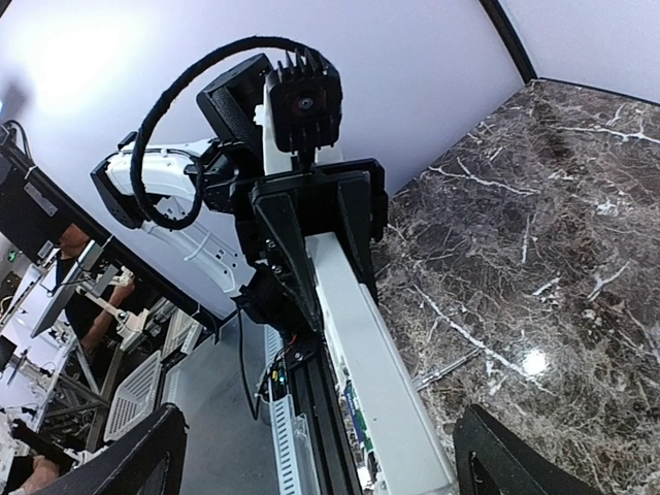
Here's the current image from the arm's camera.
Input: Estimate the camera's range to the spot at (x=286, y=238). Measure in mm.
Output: ~189 millimetres
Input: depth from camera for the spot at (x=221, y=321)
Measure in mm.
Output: ~874 millimetres
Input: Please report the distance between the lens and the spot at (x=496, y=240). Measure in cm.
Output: ~46.9 centimetres
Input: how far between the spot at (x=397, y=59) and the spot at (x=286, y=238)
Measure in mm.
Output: ~634 millimetres
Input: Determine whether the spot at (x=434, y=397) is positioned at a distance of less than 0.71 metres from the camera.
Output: Yes
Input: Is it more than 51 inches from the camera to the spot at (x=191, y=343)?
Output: No
